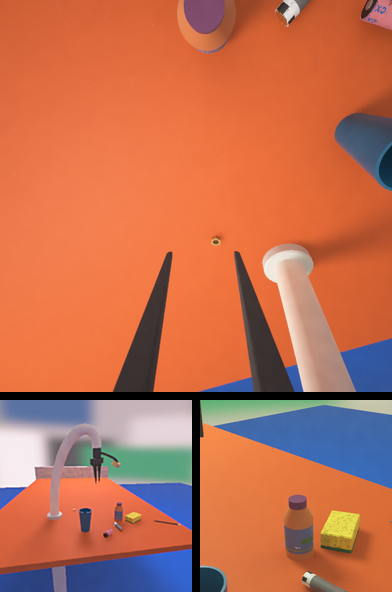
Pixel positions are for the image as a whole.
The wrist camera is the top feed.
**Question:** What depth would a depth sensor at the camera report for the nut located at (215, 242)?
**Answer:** Maybe 41.3 centimeters.

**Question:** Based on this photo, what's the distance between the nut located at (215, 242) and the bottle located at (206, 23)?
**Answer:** approx 32.8 centimeters

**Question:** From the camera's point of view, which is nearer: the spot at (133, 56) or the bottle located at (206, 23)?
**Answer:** The bottle located at (206, 23) is in front.

